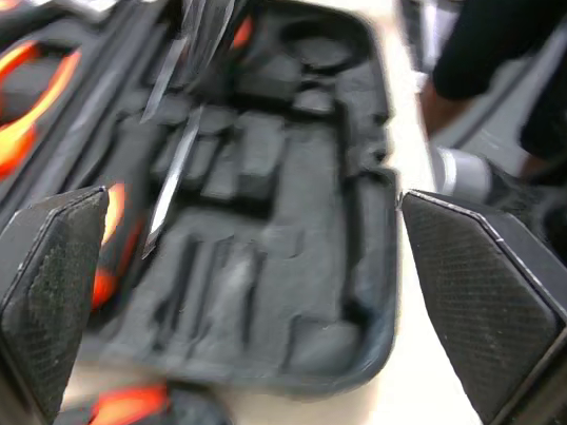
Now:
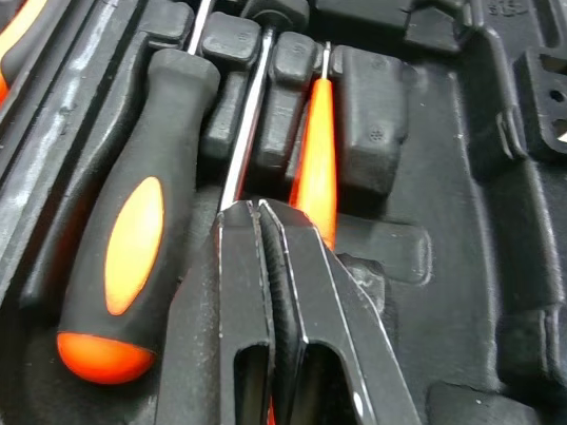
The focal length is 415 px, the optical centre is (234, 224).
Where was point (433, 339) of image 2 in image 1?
[298, 290]
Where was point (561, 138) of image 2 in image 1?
[380, 165]
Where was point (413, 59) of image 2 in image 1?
[301, 121]
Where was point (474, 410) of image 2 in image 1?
[322, 333]
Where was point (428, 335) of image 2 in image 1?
[295, 288]
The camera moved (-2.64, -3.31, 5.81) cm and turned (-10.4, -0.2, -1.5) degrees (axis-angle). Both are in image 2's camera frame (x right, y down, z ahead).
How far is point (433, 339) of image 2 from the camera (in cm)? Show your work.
Same point in image 1: (298, 290)
Lens distortion: small
Corrected for the turn = (298, 290) rotated by (10.4, 0.2, 1.5) degrees = (298, 216)
Disparity in x = 298 − 433 = -135 px
Pixels from centre = 298 − 234 = 64 px
Depth = (focal length × move right − pixels from centre × move ahead) ÷ disparity = (415 × (-2.64) − 64 × 5.81) ÷ (-135) = (-1095.6 − 371.84) ÷ (-135) = -1467.44 ÷ (-135) = 10.9 cm
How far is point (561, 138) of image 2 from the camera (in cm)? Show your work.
Same point in image 1: (380, 165)
Lens distortion: too large to triangulate
Estimated depth ≈ 11.5 cm
